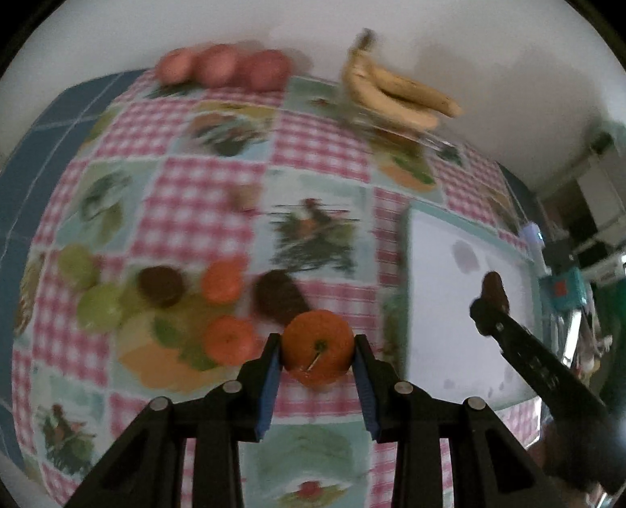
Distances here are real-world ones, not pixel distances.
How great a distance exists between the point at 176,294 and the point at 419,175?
1.117 feet

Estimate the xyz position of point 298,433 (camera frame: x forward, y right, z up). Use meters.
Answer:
(0.169, -0.012, -0.151)

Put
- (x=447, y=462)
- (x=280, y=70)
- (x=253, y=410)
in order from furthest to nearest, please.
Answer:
(x=280, y=70)
(x=447, y=462)
(x=253, y=410)

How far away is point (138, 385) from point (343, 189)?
28.8 centimetres

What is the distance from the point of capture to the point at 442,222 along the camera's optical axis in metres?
0.28

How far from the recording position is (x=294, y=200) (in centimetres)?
25.7

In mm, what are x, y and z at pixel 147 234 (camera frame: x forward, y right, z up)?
(203, -161, 23)

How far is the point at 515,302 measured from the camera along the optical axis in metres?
0.30

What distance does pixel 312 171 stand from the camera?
275 millimetres

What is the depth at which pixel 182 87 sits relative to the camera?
29.7 centimetres

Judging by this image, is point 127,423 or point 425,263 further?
point 425,263

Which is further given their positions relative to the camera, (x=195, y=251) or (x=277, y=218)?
(x=277, y=218)

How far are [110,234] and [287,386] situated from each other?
0.746ft

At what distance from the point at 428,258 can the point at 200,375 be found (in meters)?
0.27

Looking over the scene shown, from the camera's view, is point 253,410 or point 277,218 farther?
point 277,218

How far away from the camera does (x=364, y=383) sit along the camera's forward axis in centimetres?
8.8

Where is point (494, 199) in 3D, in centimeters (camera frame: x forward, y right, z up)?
(39.1, 35.9, 11.8)

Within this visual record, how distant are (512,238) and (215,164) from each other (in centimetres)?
48.8

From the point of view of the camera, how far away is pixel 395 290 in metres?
0.25

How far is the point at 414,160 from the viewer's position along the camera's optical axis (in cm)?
34.4

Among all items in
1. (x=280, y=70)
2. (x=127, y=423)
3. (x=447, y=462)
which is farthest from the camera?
(x=280, y=70)

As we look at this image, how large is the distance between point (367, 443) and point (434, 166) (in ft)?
1.30

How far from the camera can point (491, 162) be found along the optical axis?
17.81 inches
